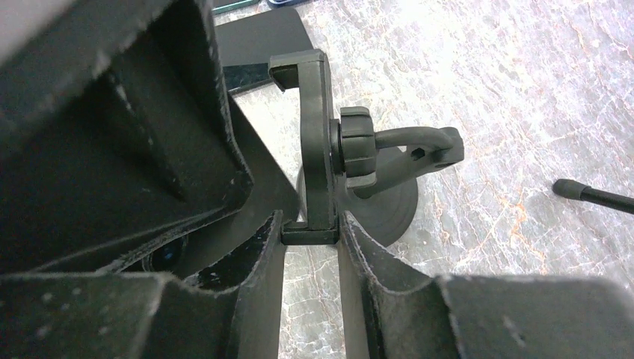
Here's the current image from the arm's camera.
remaining stroke from the jaw tips to the black phone @ (265, 35): 236 millimeters
side offset from the fingertips to the black phone @ (265, 35): left by 49 millimeters
